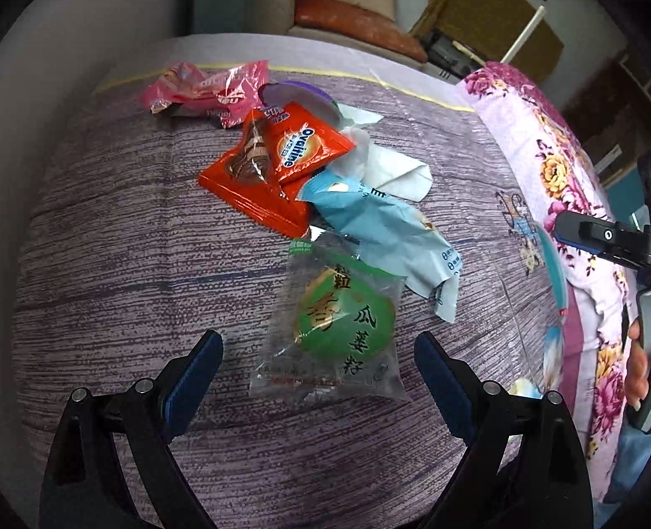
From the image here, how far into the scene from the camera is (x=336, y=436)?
0.415 ft

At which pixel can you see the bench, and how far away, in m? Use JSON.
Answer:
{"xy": [115, 245], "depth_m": 0.123}

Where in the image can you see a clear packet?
(336, 328)

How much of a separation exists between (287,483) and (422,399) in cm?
10.4

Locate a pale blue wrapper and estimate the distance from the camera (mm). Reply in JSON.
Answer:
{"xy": [387, 232], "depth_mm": 155}

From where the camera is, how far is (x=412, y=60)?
838 millimetres

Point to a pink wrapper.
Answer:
(207, 92)

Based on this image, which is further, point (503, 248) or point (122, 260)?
point (503, 248)

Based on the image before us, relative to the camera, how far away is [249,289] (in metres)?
0.143

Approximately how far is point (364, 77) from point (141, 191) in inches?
12.27

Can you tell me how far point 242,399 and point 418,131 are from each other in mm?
315

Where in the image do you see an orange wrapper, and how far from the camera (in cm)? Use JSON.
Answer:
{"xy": [274, 170], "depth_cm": 15.4}

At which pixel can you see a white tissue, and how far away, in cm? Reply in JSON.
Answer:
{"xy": [395, 170], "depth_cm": 20.2}

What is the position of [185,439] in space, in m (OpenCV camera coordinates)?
(-0.076, 0.096, 0.100)

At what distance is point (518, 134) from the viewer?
19.54 inches

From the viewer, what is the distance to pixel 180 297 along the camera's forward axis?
128 millimetres

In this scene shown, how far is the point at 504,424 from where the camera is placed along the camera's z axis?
49mm

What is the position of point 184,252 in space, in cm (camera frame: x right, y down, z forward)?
(-8.5, -0.7, 13.7)

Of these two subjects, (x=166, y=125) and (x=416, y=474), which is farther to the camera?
(x=166, y=125)

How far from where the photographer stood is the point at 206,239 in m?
0.145

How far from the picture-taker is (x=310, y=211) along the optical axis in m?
0.161

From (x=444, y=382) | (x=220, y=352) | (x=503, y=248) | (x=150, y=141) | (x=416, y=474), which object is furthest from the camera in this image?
(x=503, y=248)

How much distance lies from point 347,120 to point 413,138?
12.5 cm
